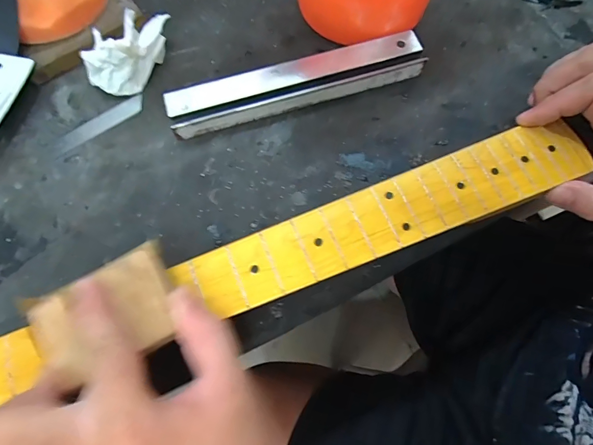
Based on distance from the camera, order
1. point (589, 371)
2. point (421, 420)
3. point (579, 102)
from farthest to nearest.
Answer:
point (421, 420), point (589, 371), point (579, 102)

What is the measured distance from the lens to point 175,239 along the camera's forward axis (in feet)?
0.928

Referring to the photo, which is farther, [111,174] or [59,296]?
[111,174]

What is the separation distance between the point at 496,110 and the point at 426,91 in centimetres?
6.4

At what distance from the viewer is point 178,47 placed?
34.8cm

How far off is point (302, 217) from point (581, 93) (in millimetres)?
217

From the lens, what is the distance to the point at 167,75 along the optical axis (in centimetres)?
33.8

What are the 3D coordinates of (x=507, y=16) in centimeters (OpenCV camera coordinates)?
(21.0, -20.5, 35.6)

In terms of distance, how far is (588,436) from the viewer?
0.864 ft

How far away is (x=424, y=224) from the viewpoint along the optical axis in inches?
10.15

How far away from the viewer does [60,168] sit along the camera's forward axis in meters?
0.307

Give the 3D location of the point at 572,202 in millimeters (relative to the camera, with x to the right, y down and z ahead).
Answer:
(207, -15, 268)

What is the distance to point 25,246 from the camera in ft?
0.927

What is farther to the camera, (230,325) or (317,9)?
(317,9)

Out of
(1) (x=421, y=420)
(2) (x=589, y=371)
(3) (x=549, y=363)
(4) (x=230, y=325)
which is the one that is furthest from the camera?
(1) (x=421, y=420)

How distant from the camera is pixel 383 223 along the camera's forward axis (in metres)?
0.258

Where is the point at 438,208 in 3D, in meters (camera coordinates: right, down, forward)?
(0.104, -0.010, 0.263)

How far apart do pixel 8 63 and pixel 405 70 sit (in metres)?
0.350

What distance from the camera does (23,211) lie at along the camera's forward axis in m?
0.292

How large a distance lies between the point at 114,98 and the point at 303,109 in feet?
0.569

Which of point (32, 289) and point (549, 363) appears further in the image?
point (549, 363)

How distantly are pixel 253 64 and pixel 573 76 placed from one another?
0.263 metres

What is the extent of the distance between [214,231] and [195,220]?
1.8 centimetres
